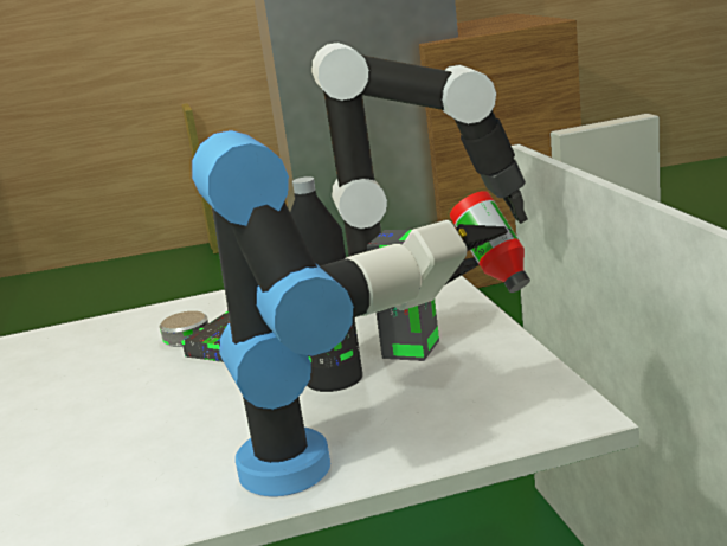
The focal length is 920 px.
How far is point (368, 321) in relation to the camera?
62.62 inches

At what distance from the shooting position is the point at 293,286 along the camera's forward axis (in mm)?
977

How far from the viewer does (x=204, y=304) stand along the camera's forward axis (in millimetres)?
1773

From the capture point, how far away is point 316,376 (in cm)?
135.6

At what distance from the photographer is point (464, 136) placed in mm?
1563

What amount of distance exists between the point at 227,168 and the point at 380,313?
0.49m

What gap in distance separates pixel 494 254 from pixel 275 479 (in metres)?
0.38

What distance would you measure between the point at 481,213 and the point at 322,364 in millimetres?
344

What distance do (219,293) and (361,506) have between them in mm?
819

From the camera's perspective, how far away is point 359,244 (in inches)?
63.46

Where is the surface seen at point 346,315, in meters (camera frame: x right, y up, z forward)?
(-0.019, -0.047, 1.009)

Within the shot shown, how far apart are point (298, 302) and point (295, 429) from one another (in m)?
0.21

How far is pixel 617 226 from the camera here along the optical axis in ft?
5.05

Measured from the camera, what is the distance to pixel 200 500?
112.9 cm

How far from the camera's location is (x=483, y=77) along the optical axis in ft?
4.88

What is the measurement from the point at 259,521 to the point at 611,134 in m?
2.03

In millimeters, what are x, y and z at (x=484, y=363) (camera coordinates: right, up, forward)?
(181, -135, 1383)

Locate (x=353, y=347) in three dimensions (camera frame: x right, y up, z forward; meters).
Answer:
(-0.015, -0.110, 1.357)
